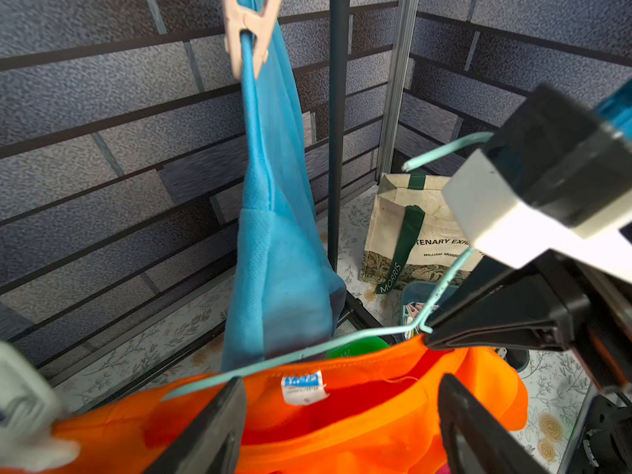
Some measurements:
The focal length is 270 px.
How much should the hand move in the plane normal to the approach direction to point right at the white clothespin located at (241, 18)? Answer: 4.5 cm to the left; 11.6 cm up
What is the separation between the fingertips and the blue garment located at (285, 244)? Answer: 7.9 cm
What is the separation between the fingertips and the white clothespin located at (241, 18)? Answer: 15.3 cm
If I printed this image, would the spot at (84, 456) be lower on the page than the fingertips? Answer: yes
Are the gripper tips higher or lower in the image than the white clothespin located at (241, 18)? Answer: lower
